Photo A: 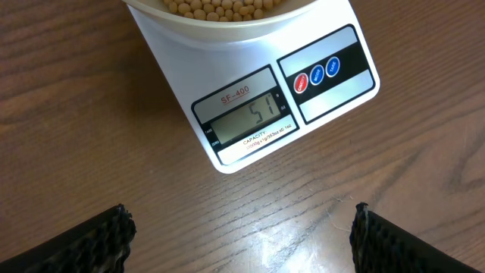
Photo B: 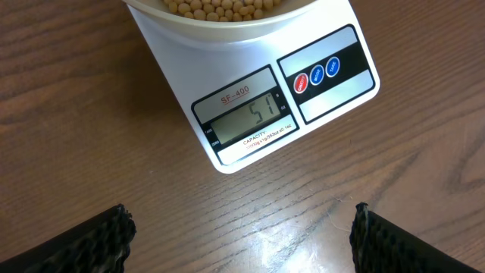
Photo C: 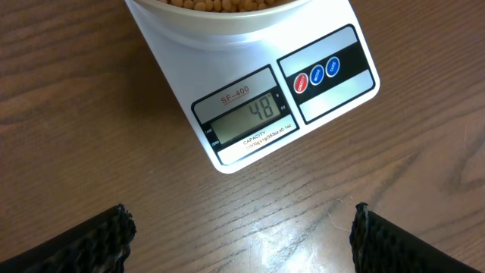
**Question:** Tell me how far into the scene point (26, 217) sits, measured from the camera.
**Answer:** about 188 mm

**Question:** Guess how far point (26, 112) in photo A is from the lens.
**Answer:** about 187 mm

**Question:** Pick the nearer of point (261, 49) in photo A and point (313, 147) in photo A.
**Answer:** point (261, 49) in photo A

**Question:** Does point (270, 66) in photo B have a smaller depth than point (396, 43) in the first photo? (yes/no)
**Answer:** yes

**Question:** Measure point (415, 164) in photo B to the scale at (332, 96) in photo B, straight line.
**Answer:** about 112 mm

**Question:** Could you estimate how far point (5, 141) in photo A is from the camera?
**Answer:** about 185 mm

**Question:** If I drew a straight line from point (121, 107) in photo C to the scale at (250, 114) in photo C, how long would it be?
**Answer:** about 103 mm

